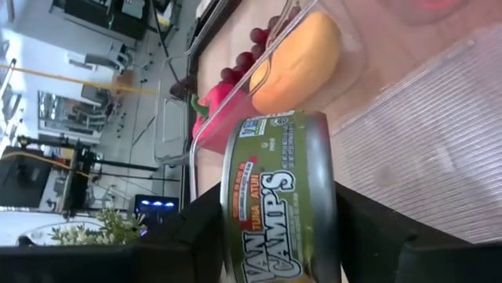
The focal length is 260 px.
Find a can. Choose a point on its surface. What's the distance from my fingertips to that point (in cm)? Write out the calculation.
Where the fingertips would meet: pixel (276, 188), depth ≈ 11.0 cm
Can: pixel (278, 200), depth ≈ 7.8 cm
Forward = object depth − fingertip depth = 7.8 − 11.0 = -3.2 cm
Right of the fingertips ≈ -0.2 cm
Down from the fingertips ≈ -0.2 cm
Distance = √(forward² + right² + down²) = √((-3.2)² + (-0.2)² + (-0.2)²) = 3.2 cm
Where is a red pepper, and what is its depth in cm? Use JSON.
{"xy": [238, 110], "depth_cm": 26.0}
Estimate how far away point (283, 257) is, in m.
0.077
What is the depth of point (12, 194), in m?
2.343
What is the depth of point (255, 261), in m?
0.079
